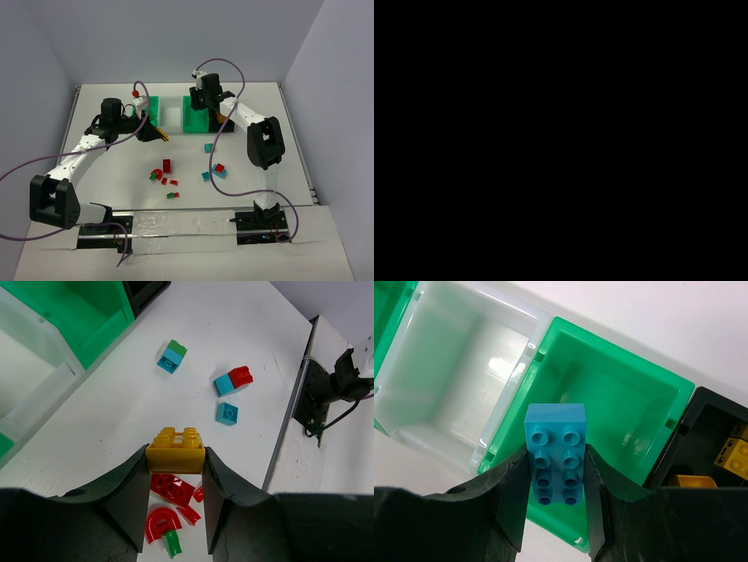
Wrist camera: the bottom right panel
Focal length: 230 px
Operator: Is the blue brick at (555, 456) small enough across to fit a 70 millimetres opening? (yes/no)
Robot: yes
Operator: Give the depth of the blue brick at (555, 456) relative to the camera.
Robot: 12.5 centimetres
